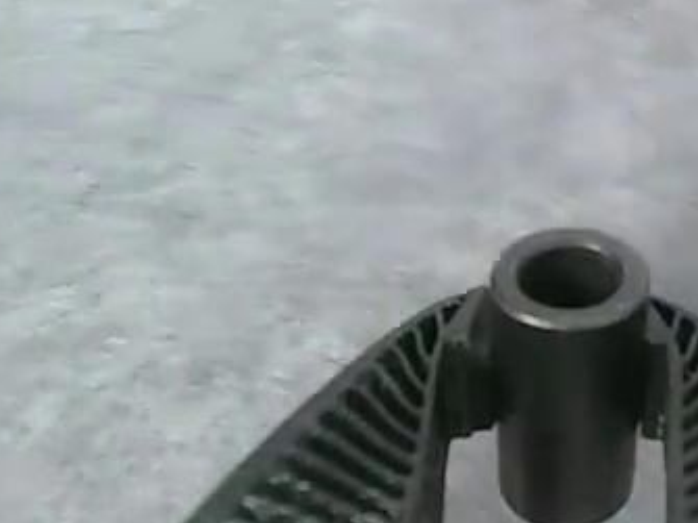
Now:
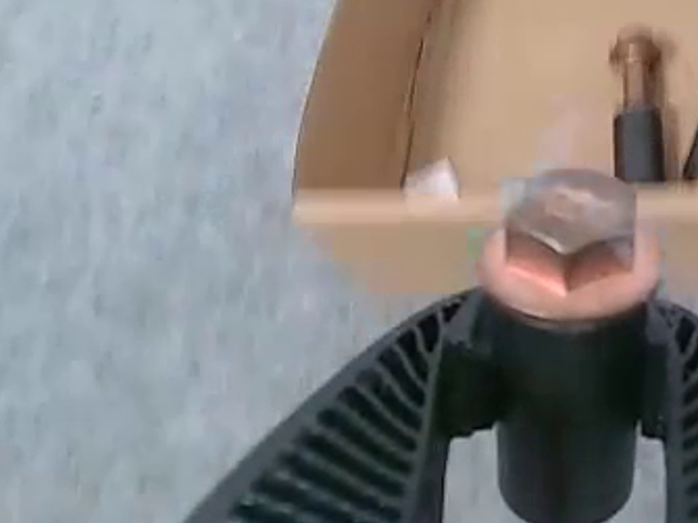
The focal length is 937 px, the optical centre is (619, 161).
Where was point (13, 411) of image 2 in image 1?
out of view
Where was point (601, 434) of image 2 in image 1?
on the gripper
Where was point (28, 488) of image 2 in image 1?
[206, 46]
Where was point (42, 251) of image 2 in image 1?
out of view
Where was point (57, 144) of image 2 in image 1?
out of view
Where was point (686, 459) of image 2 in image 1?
on the gripper
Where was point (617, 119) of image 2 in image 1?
out of view
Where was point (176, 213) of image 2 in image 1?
out of view
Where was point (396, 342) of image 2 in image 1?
on the gripper
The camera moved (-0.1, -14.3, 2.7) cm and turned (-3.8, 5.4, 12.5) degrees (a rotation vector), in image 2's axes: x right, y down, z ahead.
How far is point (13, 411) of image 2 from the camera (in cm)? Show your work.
Same point in image 1: out of view, so can't triangulate
Depth ≈ 34.5 cm
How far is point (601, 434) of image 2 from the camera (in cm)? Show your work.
Same point in image 1: it moves with the camera, so can't triangulate
Depth ≈ 12.3 cm
